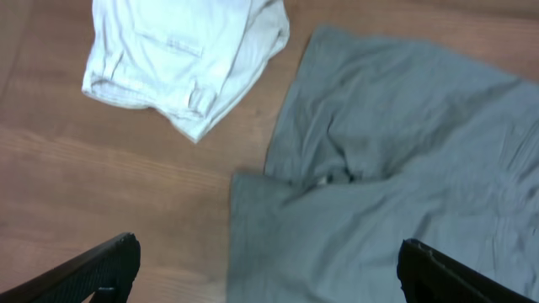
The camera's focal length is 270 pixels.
<question>How far is the fingertip position from the grey cloth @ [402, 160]? Answer in cm.</question>
<answer>~41.4 cm.</answer>
